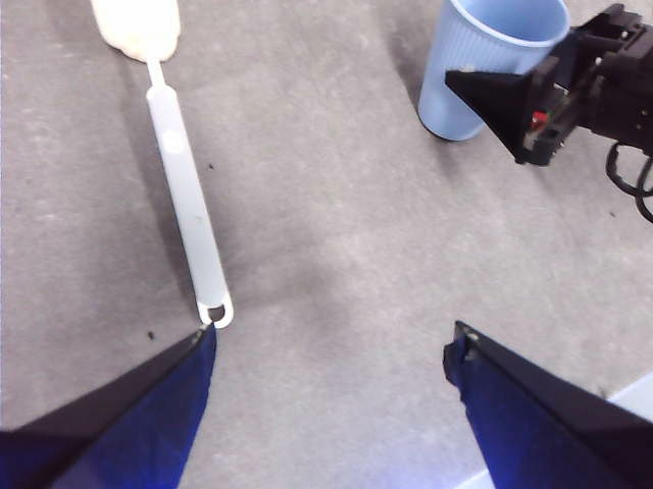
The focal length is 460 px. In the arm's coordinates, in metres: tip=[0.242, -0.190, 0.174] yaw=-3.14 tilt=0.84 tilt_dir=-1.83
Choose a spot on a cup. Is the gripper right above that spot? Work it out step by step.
Cup: at (468, 46)
Spot straight below the gripper: (260, 405)
Gap right in the picture ≈ 0.107 m
Gap up in the picture ≈ 0.212 m
Picture right, in the arm's axes = (cos(yaw), sin(yaw)) = (cos(-3.14), sin(-3.14)) = (-1.000, -0.002)
Picture up, in the arm's axes = (-sin(yaw), cos(yaw)) = (0.002, -1.000)
Move = gap right × picture right + gap up × picture up = 0.107 × (-1.000, -0.002) + 0.212 × (0.002, -1.000) = (-0.107, -0.212) m
Goal = tip + move = (0.242, -0.190) + (-0.107, -0.212) = (0.135, -0.402) m
Distance to move = √((-0.107)² + (-0.212)²) = 0.237 m
Lined up (within 0.02 m)? 0.237 ≥ 0.02, so no
